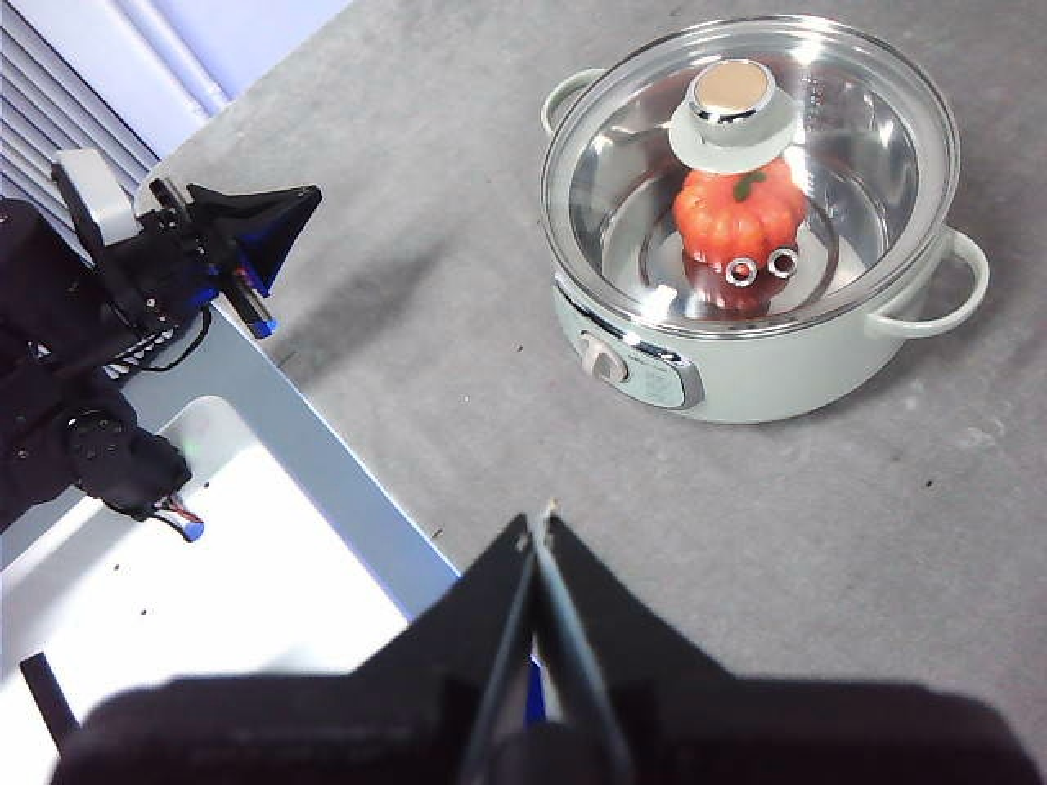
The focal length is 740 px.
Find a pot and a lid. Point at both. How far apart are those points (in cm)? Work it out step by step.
Pot: pixel (787, 354), depth ~ 40.8 cm
Lid: pixel (753, 162), depth ~ 40.5 cm
Gap in the image plane ~ 10.7 cm
Depth gap = 40.8 - 40.5 = 0.3 cm
Distance = sqrt(gap in the image plane**2 + depth gap**2) = sqrt(10.7**2 + 0.3**2) = 10.7 cm
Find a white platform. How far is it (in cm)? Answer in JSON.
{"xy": [213, 555], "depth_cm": 56.7}
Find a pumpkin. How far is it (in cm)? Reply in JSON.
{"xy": [740, 210], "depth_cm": 46.7}
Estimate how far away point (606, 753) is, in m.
0.074
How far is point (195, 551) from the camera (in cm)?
57.2
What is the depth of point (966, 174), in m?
0.556
